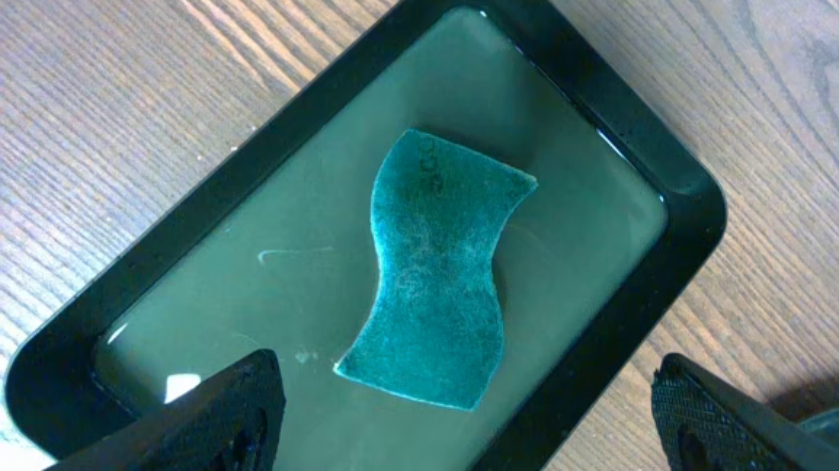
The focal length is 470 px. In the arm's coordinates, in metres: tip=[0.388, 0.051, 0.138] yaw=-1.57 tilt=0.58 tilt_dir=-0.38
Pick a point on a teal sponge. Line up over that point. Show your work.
Teal sponge: at (438, 271)
Where the gripper would land: (404, 308)
Gap right in the image: about 0.015 m
Gap up in the image: about 0.016 m
Image right, in the arm's axes = (cos(yaw), sin(yaw)) = (cos(-1.57), sin(-1.57)) = (0.001, -1.000)
Image up, in the arm's axes = (-sin(yaw), cos(yaw)) = (1.000, 0.001)
Move = gap right * image right + gap up * image up = 0.015 * (0.001, -1.000) + 0.016 * (1.000, 0.001) = (0.016, -0.015) m
Goal = tip + move = (0.388, 0.051) + (0.016, -0.015) = (0.404, 0.036) m
Distance to move = sqrt(0.016^2 + (-0.015)^2) = 0.022 m
Lined up already (within 0.02 m)? 0.022 >= 0.02, so no
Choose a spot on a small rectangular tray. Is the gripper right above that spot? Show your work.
Small rectangular tray: at (684, 201)
Where the gripper would land: (404, 308)
Gap right in the image: about 0.150 m
Gap up in the image: about 0.052 m
Image right, in the arm's axes = (cos(yaw), sin(yaw)) = (cos(-1.57), sin(-1.57)) = (0.001, -1.000)
Image up, in the arm's axes = (-sin(yaw), cos(yaw)) = (1.000, 0.001)
Move = gap right * image right + gap up * image up = 0.150 * (0.001, -1.000) + 0.052 * (1.000, 0.001) = (0.052, -0.150) m
Goal = tip + move = (0.388, 0.051) + (0.052, -0.150) = (0.440, -0.099) m
Distance to move = sqrt(0.052^2 + (-0.150)^2) = 0.159 m
Lined up (within 0.02 m)? 0.159 >= 0.02, so no
